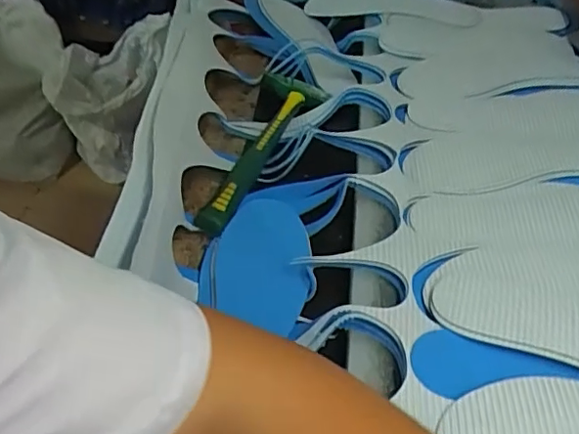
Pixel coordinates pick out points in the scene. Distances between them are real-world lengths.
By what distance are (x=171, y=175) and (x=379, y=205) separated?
22.0 centimetres

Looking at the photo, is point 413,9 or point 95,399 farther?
point 413,9

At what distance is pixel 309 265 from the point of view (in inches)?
20.68

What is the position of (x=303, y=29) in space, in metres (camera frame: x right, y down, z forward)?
(0.023, -0.299, 0.885)

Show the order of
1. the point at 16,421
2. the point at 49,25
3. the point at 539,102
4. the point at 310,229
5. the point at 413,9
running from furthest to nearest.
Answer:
the point at 49,25 → the point at 413,9 → the point at 539,102 → the point at 310,229 → the point at 16,421

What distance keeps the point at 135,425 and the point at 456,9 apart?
2.418 ft

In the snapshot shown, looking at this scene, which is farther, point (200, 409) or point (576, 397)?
point (576, 397)

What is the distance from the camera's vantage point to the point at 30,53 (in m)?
1.61

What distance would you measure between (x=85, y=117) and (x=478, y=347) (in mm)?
1467

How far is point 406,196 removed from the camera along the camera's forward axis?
0.59 meters

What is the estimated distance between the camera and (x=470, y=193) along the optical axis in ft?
1.96

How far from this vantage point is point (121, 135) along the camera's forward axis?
1.73m

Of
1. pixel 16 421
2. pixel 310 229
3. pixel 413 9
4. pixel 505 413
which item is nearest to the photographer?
pixel 16 421

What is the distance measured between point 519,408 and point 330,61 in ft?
1.58

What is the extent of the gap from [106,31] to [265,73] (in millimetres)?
1006

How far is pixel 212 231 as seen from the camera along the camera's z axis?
1.827 feet

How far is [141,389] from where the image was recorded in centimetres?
23.7

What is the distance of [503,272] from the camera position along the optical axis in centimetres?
53.2

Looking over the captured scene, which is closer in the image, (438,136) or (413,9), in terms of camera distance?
(438,136)

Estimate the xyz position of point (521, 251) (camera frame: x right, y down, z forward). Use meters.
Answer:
(0.230, 0.034, 0.549)

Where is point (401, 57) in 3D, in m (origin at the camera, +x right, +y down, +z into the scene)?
(0.154, -0.220, 0.764)

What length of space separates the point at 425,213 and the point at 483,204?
0.07 metres

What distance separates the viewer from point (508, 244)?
1.805 feet
